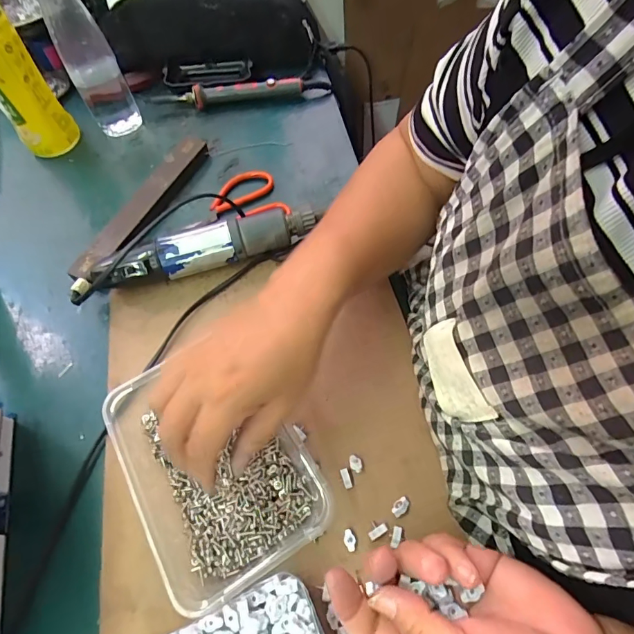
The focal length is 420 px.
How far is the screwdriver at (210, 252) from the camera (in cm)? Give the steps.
Opposite edges: (72, 287), (321, 212)
Actual size across the view ≈ 24.9 cm
Apparent size = sqrt((321 - 72)^2 + (287 - 212)^2) = 260 px
Depth = focal length * actual size / apparent size = 420 * 24.9 / 260 = 40.2 cm
